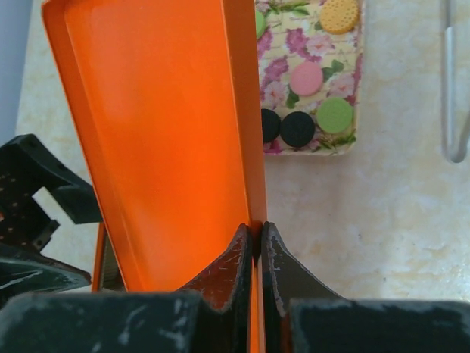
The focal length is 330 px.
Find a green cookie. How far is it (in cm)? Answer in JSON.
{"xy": [333, 111], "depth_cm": 40.4}
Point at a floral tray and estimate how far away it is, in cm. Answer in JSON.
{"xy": [295, 42], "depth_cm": 43.5}
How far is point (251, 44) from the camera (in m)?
0.121
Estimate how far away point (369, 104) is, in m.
0.398
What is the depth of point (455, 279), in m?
0.353
